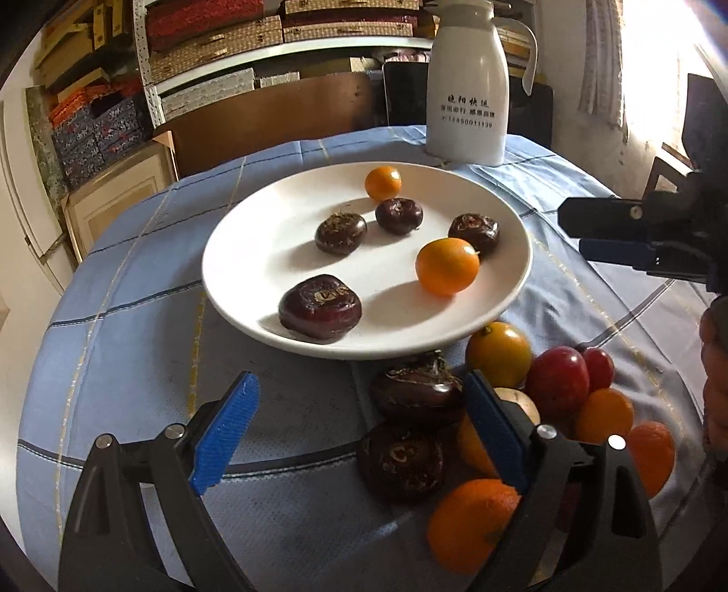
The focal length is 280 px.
How far away from the viewer does the spot at pixel <141, 153> sit? I need it in inches.
28.4 in.

How far away from the viewer does the spot at pixel <260, 304> sit? I need it in inches.
7.0 in.

How far away from the viewer does the spot at pixel <447, 141> sit? I need it in inches.
14.5 in.

How far away from the viewer does the spot at pixel <263, 311> sit? I need it in inches.
6.7 in.

How far away from the viewer does the spot at pixel <246, 84> sit? I need it in inches.
31.0 in.

